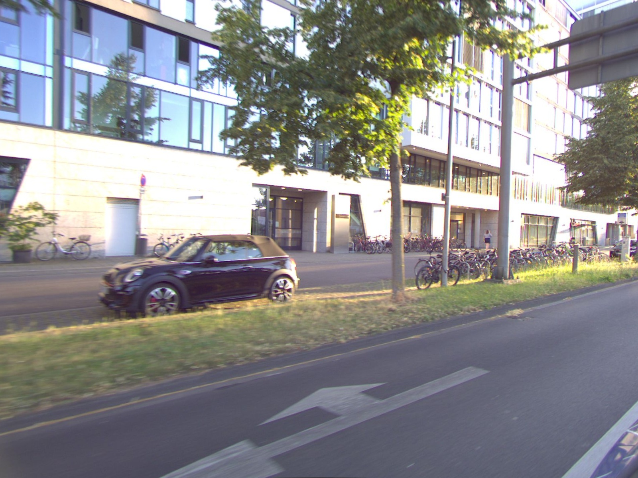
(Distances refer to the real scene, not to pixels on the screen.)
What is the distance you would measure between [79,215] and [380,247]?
1717 cm

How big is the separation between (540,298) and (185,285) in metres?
7.89

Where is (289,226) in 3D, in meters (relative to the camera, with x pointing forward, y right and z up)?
(27.21, -2.01, 0.86)

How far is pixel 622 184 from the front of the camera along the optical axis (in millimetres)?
21253

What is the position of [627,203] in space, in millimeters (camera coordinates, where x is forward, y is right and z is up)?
(27636, 21672, 2402)

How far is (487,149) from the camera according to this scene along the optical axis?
3152 cm

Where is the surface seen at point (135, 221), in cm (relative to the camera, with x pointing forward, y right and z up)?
(1742, -806, 75)

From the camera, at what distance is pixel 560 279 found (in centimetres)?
1235

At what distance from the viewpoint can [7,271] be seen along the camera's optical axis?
1200 centimetres

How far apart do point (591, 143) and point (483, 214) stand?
19.0m

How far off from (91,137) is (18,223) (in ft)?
14.2

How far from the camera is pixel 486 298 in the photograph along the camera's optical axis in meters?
8.48

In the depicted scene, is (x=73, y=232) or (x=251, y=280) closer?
(x=251, y=280)

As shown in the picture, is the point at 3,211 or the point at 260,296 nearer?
the point at 260,296

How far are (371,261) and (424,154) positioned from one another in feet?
48.7

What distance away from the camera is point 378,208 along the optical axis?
26.8 m

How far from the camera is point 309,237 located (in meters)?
25.4

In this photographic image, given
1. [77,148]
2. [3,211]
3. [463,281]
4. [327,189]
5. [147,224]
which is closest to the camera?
[463,281]

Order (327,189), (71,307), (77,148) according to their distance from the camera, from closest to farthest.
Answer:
(71,307)
(77,148)
(327,189)

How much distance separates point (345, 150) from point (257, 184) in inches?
490

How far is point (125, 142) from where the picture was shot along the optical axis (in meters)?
16.8

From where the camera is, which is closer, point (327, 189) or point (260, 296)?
point (260, 296)

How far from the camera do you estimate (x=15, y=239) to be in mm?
13268
